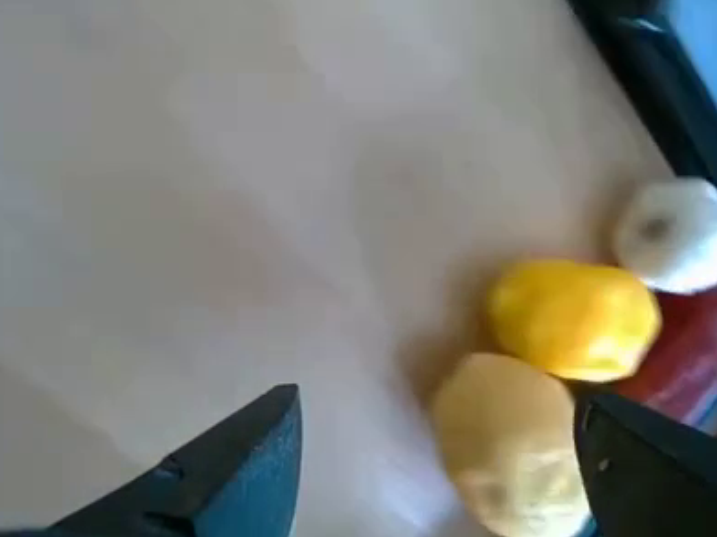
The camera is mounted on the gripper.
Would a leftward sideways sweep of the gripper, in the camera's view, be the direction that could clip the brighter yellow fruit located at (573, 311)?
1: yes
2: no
2
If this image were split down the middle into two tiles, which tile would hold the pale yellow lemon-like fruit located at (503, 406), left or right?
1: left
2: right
2
